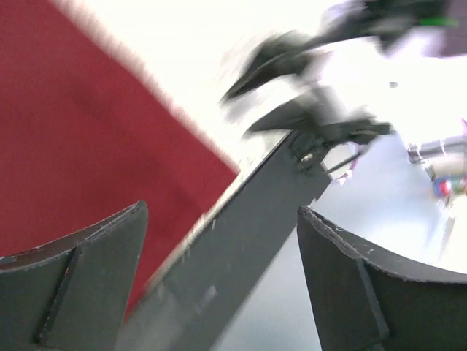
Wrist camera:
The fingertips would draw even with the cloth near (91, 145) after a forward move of 0.149 m.
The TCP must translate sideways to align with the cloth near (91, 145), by 0.156 m to the left.
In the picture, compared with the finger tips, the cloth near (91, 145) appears higher.
